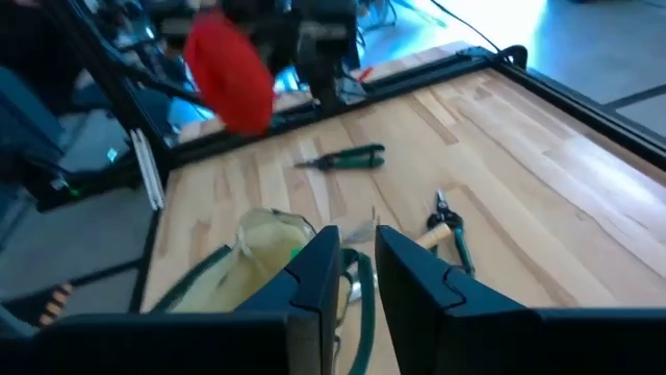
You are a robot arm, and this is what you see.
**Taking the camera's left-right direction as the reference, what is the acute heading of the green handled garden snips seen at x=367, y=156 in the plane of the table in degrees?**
about 11 deg

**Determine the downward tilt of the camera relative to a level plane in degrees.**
about 42 deg

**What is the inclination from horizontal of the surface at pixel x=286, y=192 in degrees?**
about 0 deg

